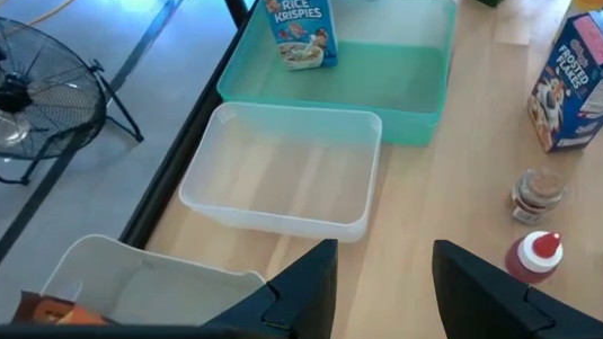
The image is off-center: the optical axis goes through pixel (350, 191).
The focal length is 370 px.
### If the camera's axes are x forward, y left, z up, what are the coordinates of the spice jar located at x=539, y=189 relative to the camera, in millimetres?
(324, -169, 2)

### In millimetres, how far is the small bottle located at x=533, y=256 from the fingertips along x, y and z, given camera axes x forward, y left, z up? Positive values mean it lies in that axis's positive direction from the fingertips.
(151, -121, -27)

